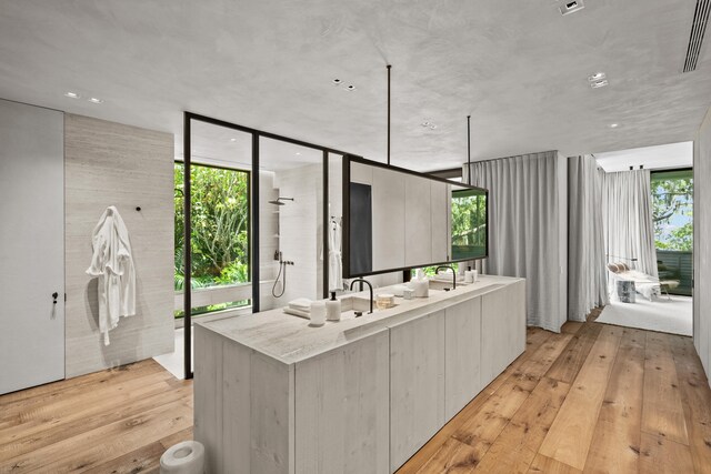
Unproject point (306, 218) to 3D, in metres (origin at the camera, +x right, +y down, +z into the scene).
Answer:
(-0.64, -0.24, 4.32)

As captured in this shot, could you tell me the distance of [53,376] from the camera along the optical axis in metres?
3.06

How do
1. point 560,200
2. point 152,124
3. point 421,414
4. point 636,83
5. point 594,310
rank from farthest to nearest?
point 594,310 > point 560,200 > point 152,124 > point 636,83 > point 421,414

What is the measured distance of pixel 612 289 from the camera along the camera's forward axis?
6.82 metres

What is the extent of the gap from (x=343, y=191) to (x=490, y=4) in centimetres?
120

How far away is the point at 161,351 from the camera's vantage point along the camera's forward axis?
3738mm

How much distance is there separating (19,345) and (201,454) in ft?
7.99

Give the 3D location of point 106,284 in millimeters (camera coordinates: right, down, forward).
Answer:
(-2411, 462, 3229)

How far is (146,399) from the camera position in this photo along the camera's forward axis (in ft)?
9.13

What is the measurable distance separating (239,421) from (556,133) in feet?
13.7

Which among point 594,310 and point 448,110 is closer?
point 448,110

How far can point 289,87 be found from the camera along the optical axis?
2.59 metres

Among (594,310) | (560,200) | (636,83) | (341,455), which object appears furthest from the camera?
(594,310)

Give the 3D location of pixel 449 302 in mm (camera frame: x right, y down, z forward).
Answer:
(711, 497, 2531)

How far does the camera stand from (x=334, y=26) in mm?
1818

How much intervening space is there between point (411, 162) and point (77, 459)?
16.2 ft

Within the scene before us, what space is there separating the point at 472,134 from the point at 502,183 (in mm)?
1619

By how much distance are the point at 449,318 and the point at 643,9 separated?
201 cm

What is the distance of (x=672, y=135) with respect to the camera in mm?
3861

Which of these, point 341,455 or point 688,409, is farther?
point 688,409

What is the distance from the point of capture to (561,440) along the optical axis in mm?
2230

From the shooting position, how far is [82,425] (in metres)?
2.41

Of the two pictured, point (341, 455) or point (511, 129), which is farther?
point (511, 129)
